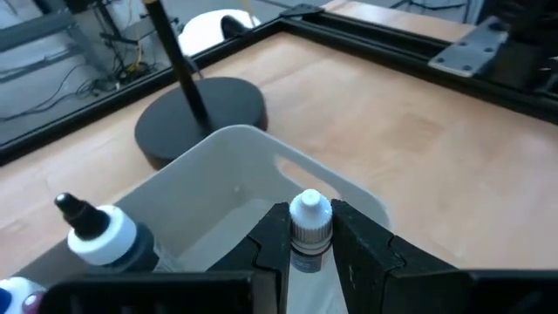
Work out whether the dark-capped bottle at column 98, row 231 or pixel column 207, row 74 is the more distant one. Pixel column 207, row 74
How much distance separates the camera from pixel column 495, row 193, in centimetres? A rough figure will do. Approximately 24 centimetres
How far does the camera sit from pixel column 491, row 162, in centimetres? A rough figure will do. Approximately 26 centimetres
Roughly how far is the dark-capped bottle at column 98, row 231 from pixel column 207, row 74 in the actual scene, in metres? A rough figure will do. Approximately 0.36 metres
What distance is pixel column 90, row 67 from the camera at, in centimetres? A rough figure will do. Approximately 255 centimetres
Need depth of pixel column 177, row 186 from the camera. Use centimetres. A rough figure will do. Approximately 21 centimetres
